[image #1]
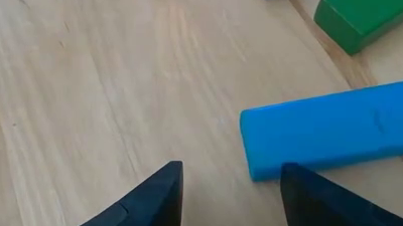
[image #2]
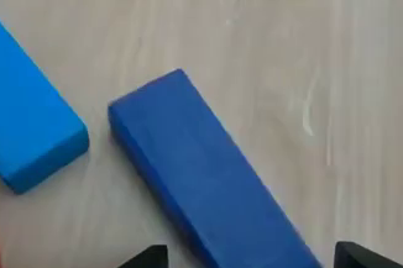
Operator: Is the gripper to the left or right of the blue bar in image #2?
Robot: Right
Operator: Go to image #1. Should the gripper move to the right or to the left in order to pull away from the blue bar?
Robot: Left
